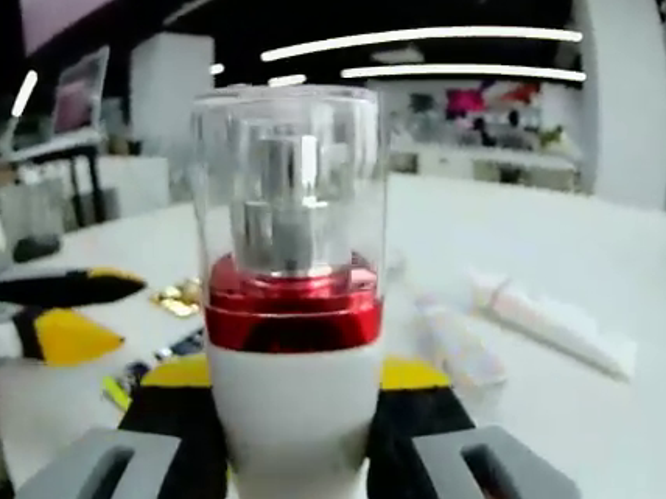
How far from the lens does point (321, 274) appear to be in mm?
65

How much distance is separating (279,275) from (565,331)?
0.260 metres

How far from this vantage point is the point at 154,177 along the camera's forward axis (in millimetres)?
1936

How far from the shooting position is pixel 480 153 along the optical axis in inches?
86.69

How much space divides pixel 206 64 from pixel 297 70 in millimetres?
1535

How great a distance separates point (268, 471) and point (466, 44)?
217.00 inches

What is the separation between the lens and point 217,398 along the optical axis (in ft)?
0.230

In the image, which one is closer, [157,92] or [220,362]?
[220,362]

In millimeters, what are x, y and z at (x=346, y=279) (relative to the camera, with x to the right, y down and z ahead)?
(3, 6, 66)

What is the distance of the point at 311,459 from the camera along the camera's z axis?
0.235ft

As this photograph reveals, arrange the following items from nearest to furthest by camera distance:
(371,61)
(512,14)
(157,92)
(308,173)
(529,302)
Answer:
(308,173) < (529,302) < (512,14) < (157,92) < (371,61)

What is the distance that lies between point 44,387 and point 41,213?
5.435ft

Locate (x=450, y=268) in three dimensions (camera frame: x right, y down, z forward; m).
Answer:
(0.144, 0.025, 0.388)

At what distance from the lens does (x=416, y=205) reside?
0.679m

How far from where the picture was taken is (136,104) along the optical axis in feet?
11.906

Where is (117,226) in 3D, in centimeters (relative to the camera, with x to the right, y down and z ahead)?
(-41.7, -3.6, 54.6)

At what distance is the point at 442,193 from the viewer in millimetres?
811

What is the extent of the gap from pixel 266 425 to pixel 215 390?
1.5 cm

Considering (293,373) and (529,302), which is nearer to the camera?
(293,373)

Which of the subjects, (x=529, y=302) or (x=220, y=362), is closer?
(x=220, y=362)

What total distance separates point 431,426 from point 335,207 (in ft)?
0.187

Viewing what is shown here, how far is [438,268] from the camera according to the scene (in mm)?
387

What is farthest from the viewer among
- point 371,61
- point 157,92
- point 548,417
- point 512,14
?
point 371,61
